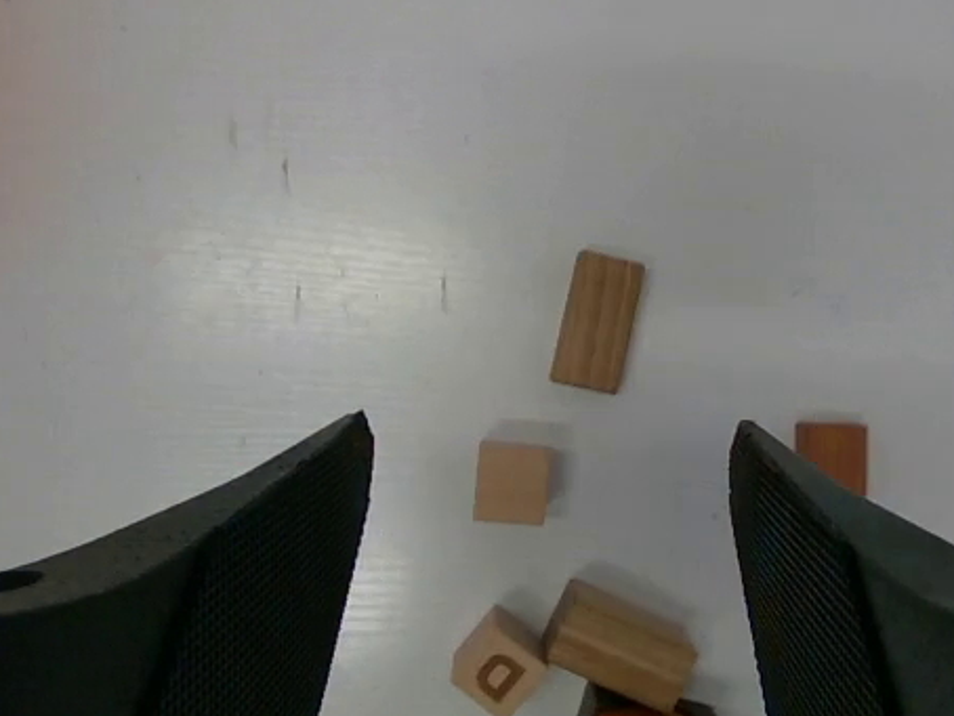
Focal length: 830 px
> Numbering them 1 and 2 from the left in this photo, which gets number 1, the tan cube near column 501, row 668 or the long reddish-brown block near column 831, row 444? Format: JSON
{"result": "the tan cube"}
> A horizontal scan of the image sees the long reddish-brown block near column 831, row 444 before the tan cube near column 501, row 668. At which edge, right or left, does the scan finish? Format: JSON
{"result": "left"}
